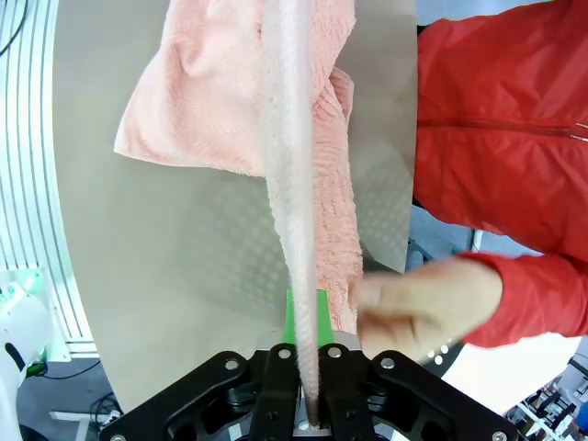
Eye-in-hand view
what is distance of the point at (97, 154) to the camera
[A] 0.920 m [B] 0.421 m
B
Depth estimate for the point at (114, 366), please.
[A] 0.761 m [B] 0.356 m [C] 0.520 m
C
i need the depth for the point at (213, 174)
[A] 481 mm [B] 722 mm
A
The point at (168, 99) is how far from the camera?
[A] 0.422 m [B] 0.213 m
A
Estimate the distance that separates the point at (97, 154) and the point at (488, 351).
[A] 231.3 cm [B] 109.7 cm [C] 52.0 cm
B
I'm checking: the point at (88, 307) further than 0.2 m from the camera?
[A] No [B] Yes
B
